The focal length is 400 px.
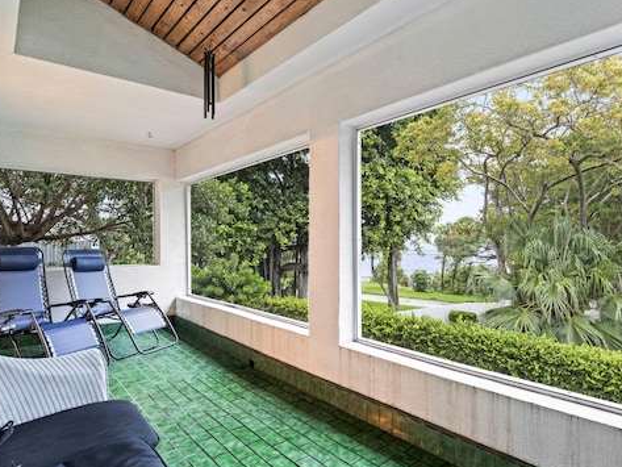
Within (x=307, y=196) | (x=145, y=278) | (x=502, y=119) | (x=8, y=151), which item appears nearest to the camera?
(x=502, y=119)

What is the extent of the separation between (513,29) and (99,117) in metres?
4.44

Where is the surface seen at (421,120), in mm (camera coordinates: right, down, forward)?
(807, -820, 2952)

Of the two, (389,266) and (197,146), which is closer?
(389,266)

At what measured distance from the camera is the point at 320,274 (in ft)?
11.4

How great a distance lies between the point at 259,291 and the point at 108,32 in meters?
2.98

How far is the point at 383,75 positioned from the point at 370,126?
0.47m

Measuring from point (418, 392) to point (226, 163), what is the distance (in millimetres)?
3573

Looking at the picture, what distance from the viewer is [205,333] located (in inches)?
211

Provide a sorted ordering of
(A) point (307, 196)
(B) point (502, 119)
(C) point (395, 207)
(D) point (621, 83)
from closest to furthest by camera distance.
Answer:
(D) point (621, 83), (B) point (502, 119), (C) point (395, 207), (A) point (307, 196)

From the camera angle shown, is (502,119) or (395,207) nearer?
(502,119)

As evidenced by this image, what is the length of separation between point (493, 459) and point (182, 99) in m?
4.13

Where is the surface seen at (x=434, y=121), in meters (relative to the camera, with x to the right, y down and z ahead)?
(0.88, -0.79, 2.88)

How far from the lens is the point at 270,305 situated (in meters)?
4.56

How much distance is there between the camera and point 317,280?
138 inches

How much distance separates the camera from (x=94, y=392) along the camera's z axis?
7.00 ft

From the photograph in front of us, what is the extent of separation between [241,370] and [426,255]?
7.99 feet

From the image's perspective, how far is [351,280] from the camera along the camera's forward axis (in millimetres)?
3374

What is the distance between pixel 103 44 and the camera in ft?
12.1

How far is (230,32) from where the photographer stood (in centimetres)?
363

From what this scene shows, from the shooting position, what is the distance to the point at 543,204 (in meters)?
2.28

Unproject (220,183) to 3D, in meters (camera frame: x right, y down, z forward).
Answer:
(-1.31, -0.72, 5.88)

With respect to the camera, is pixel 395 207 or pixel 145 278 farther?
pixel 145 278
